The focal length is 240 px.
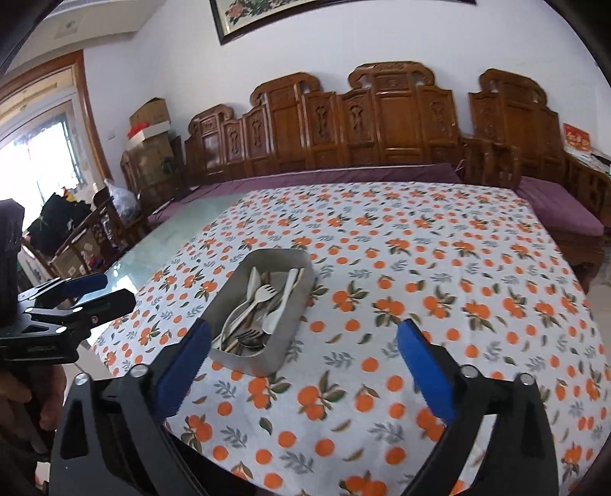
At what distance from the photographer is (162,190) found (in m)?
1.682

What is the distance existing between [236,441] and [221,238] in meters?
0.530

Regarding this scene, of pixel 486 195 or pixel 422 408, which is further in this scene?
pixel 486 195

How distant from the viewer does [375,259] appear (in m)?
0.416

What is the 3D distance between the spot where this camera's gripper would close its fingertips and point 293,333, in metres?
0.200

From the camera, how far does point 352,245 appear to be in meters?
0.466

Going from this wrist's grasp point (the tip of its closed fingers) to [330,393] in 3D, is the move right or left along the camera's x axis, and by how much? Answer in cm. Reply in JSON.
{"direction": "right", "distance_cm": 2.9}

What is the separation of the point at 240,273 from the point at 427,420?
0.356 m

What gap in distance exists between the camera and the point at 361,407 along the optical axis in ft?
0.706

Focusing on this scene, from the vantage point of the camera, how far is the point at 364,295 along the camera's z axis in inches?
13.89

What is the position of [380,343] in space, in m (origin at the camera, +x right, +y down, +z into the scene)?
(0.098, 0.111, 0.279)

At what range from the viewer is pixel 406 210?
0.538 m

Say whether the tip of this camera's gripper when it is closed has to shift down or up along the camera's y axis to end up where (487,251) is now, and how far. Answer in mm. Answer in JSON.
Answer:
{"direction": "up", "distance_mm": 48}

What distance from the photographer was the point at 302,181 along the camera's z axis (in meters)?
1.254

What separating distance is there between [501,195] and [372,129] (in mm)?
903

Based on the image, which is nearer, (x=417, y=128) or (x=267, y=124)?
(x=417, y=128)

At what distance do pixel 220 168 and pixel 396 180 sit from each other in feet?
4.539

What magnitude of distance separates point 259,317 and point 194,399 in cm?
16.3

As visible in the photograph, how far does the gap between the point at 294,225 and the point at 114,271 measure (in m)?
0.688

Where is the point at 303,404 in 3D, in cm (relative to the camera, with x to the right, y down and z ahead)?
(-0.1, 16.9, 23.3)

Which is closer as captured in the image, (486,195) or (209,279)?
(209,279)

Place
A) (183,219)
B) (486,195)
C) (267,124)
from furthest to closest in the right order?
1. (267,124)
2. (183,219)
3. (486,195)

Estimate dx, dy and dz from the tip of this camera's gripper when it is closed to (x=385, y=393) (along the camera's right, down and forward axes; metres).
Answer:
(0.090, 0.116, 0.092)

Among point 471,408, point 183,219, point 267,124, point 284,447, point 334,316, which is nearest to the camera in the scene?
point 471,408

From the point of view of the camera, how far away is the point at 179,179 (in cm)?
181.6

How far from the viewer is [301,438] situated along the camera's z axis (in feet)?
0.650

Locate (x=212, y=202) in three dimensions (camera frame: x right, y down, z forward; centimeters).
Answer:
(-40.0, -23.8, 94.7)
